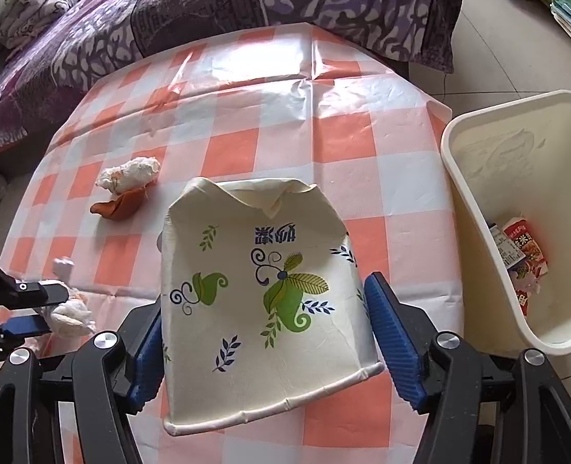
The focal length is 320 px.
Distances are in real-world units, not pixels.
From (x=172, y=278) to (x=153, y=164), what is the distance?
0.248 metres

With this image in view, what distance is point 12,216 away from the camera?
0.915 metres

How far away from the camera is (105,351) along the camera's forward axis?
0.232ft

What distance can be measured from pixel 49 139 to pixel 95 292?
0.814 m

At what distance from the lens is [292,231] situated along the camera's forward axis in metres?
0.111

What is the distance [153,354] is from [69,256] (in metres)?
0.317

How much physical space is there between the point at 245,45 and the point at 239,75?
0.081m

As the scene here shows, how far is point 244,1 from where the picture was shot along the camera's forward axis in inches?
16.44

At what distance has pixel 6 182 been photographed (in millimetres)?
1038

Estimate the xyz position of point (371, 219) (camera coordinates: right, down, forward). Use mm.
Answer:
(65, -8, 235)

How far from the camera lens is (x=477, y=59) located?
60.6 cm

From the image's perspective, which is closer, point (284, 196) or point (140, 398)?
point (140, 398)

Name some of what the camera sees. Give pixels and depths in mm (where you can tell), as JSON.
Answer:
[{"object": "crushed white paper cup", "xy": [258, 301], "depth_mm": 100}, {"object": "tissue ball", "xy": [72, 315], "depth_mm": 192}, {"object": "cream trash bin", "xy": [562, 223]}]

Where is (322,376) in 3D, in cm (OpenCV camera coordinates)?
(1.1, 4.5, 9.2)

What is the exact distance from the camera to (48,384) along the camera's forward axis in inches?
2.38

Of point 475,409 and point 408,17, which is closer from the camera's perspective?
point 475,409

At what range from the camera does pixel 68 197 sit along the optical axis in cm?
36.5

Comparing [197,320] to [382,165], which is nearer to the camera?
[197,320]
